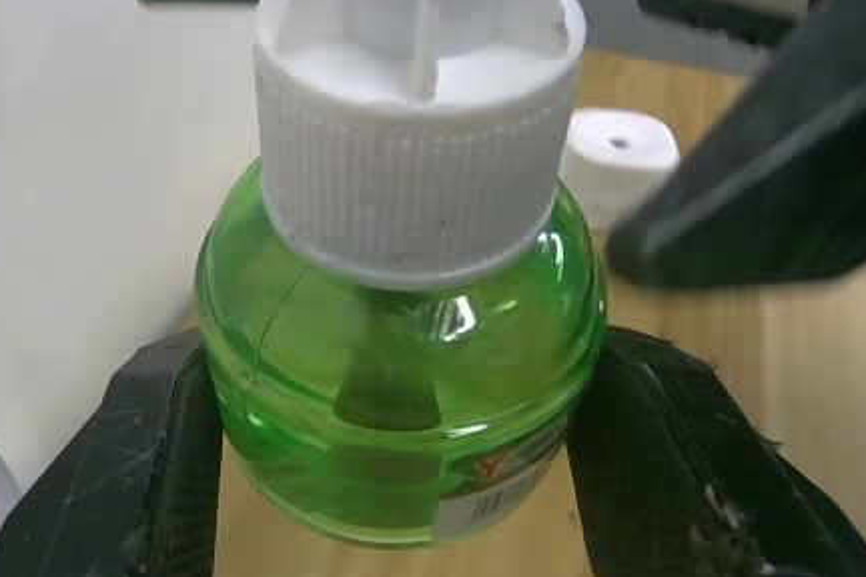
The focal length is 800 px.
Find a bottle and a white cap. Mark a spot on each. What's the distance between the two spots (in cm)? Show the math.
Bottle: at (403, 315), depth ≈ 6.6 cm
White cap: at (421, 35), depth ≈ 5.4 cm
Offset in the image plane ≈ 2.0 cm
Depth offset = 6.6 - 5.4 = 1.2 cm
Distance = √(offset in the image plane² + depth offset²) = √(2.0² + 1.2²) = 2.3 cm
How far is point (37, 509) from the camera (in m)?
0.063
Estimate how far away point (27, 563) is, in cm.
5.9
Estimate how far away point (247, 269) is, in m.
0.073
